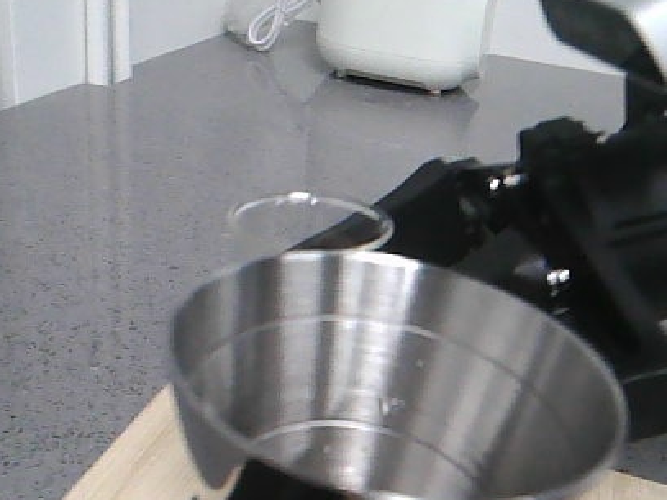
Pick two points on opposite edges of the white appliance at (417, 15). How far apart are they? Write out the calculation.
True size ≈ 20.3 cm
Edges: (320, 15), (490, 15)
Apparent size = 490 - 320 = 170 px
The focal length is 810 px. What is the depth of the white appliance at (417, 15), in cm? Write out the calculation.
Distance from the camera = focal length × true size / apparent size = 810 × 20.3 / 170 = 96.7 cm
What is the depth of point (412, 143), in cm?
79.7
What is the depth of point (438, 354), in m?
0.10
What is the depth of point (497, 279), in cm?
21.6
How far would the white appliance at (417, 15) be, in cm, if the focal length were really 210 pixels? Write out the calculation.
Distance from the camera = focal length × true size / apparent size = 210 × 20.3 / 170 = 25.1 cm
